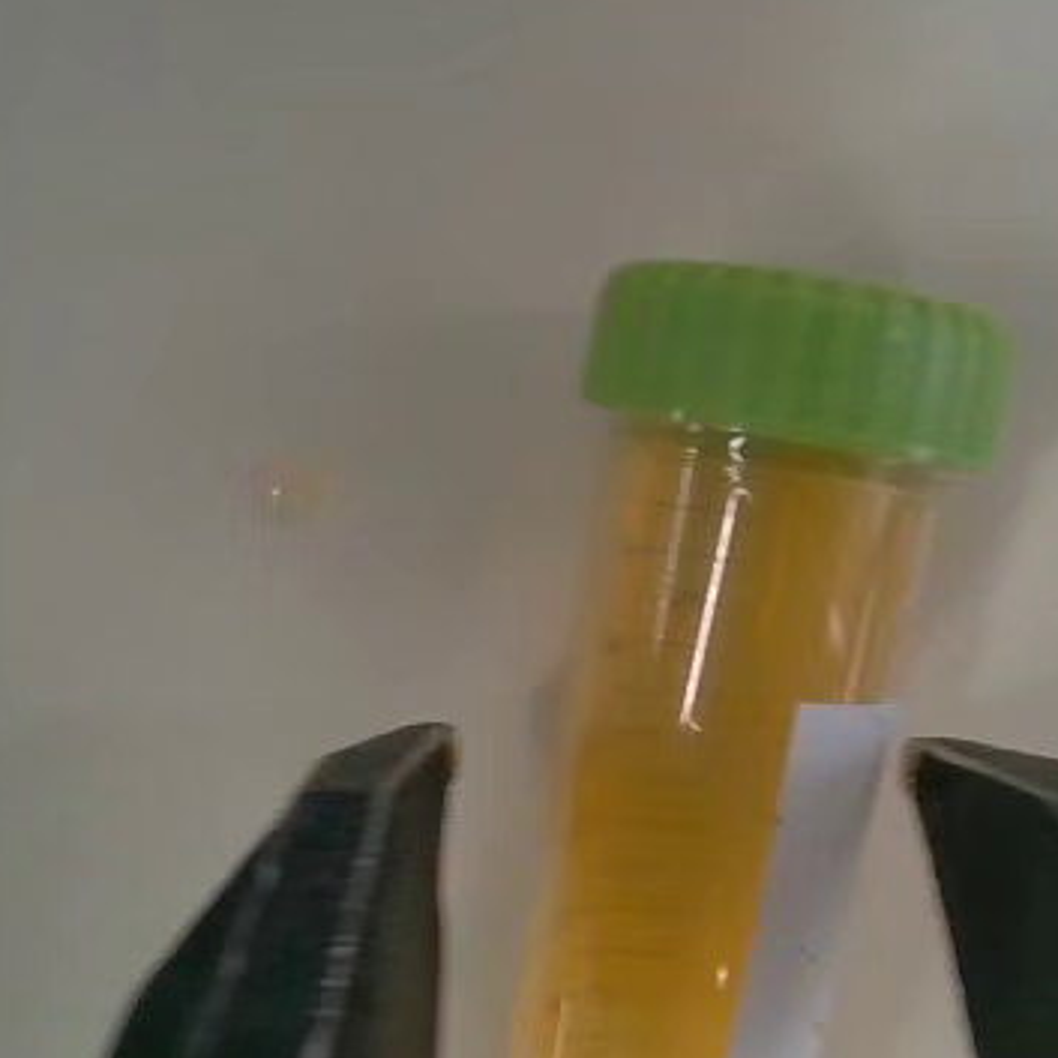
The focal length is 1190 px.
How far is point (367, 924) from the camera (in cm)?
6.8
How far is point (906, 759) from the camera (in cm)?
11.9
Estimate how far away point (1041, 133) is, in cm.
11.4
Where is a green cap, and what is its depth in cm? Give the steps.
Position in the image: (864, 370)
Opposite edges: (594, 322), (1001, 395)
Size in the image = √((1001 - 594)² + (395 - 322)²) = 413 px
Real size ≈ 3.3 cm
Distance = focal length · real size / size in the image = 1190 · 3.3 / 413 = 9.5 cm
